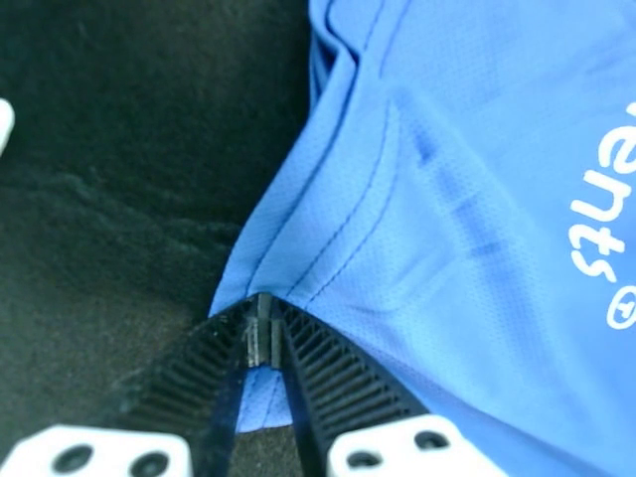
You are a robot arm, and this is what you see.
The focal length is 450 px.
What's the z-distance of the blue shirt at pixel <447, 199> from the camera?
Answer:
From the viewpoint of this photo, the blue shirt at pixel <447, 199> is 150 millimeters away.
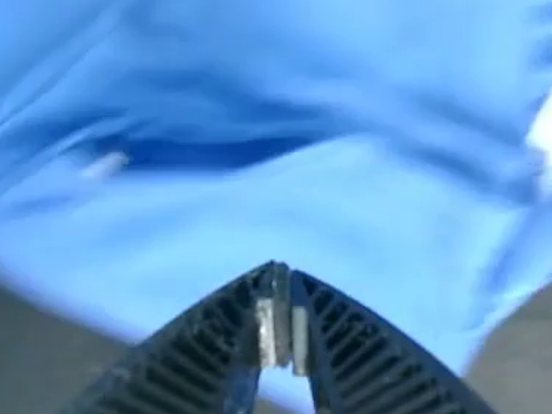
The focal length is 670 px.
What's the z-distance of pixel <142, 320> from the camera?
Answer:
From the viewpoint of this photo, pixel <142, 320> is 202 millimeters away.
